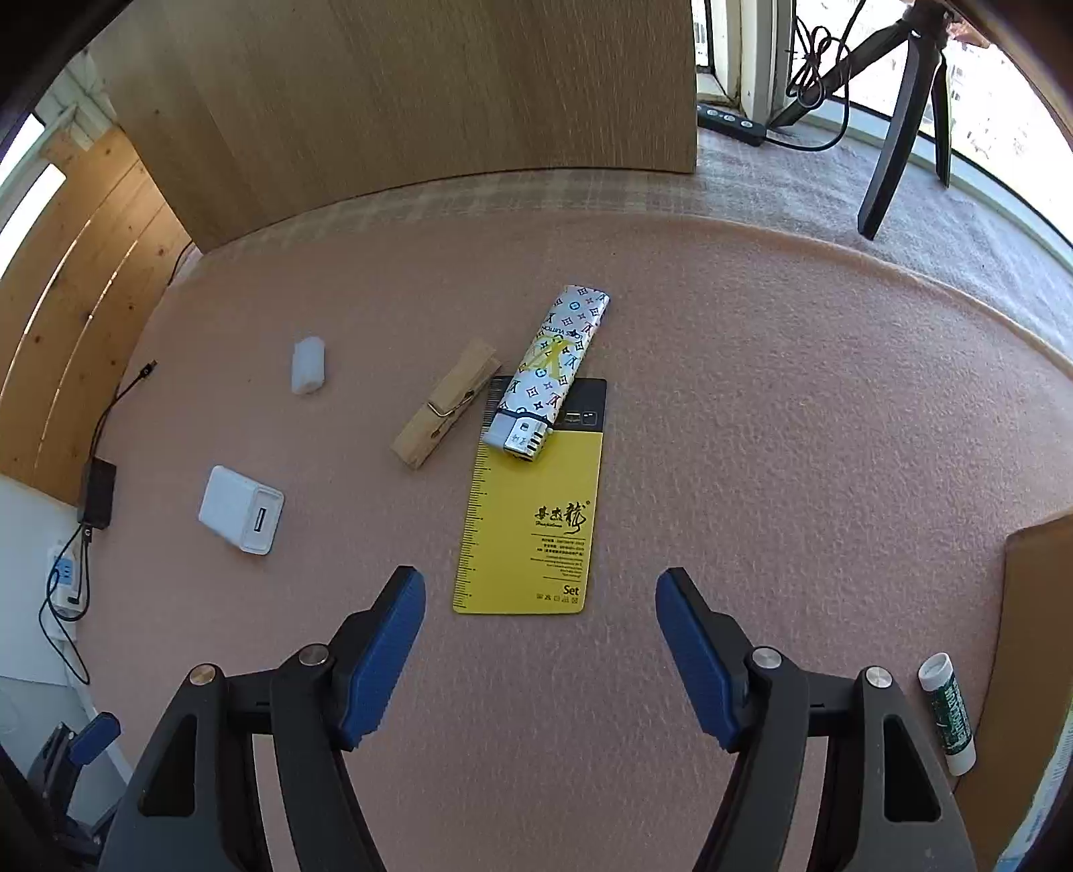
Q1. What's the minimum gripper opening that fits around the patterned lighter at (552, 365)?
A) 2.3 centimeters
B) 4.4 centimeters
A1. A)

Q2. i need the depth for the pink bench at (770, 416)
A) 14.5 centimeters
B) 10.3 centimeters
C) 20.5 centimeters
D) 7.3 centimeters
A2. A)

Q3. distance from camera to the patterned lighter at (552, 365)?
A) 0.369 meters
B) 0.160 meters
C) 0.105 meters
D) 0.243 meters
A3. B)

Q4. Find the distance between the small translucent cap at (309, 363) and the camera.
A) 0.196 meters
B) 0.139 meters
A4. A)

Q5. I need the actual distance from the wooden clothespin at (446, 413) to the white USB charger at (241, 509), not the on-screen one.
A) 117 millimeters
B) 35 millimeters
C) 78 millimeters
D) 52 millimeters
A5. A)

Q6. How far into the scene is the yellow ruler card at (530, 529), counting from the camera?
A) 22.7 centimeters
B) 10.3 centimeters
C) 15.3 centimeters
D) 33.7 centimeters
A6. C)

